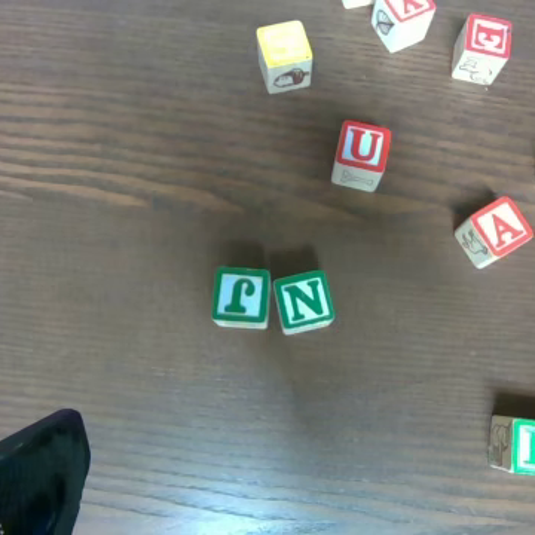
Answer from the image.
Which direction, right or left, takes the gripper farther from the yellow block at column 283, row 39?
Right
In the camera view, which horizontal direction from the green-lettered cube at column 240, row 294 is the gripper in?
Right
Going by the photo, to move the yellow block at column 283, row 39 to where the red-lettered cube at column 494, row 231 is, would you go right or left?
Right
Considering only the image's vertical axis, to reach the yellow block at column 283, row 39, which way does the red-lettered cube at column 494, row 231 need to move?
Up
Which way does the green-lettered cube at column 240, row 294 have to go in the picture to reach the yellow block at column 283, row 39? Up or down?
Up
